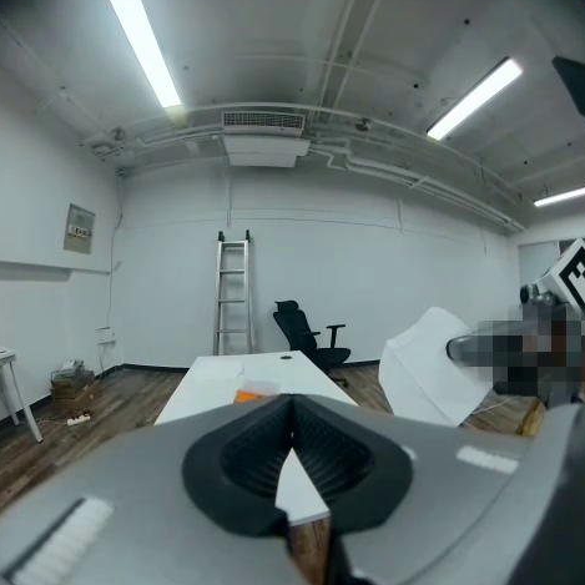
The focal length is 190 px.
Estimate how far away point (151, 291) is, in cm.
203.5
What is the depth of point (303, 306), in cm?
226.7
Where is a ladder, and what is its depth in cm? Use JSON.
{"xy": [223, 246], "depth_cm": 206.8}
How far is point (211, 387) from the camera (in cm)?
65.2
